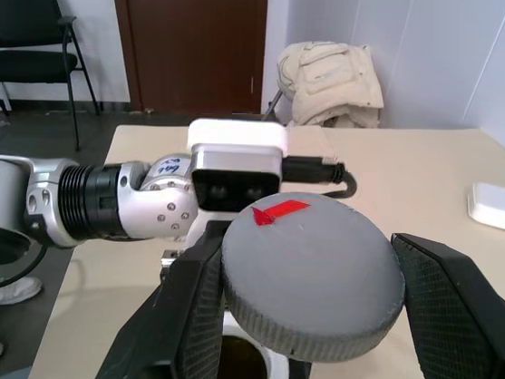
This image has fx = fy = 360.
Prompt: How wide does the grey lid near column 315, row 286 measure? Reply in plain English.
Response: Approximately 1.8 inches.

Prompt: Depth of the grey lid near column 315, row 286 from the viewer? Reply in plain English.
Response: The camera is 3.5 inches from the grey lid near column 315, row 286.

